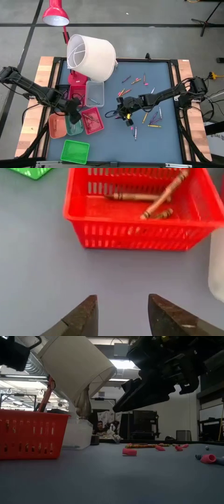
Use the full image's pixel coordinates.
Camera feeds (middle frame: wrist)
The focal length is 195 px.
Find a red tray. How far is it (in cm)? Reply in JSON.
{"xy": [145, 202], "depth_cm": 26.5}
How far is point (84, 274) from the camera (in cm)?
20.7
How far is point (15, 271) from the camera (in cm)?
20.4
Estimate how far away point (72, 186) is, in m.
0.190
